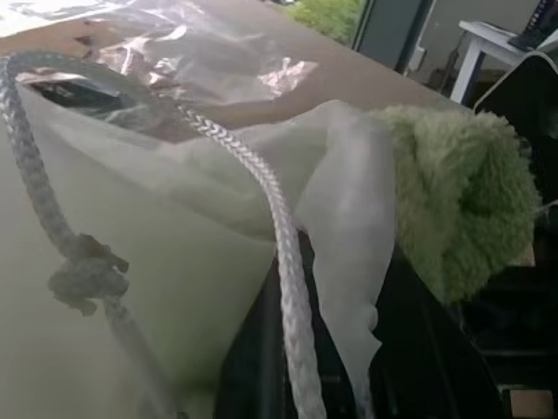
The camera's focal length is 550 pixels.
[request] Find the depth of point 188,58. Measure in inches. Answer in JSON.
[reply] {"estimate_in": 16.6}
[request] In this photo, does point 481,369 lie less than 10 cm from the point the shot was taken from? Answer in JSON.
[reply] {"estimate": true}
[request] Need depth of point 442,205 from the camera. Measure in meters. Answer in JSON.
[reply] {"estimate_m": 0.107}
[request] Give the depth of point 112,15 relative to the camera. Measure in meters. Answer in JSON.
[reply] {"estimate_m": 0.417}
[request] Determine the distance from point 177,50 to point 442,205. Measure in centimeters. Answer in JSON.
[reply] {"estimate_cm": 35.2}
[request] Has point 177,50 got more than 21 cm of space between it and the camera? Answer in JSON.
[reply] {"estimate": true}
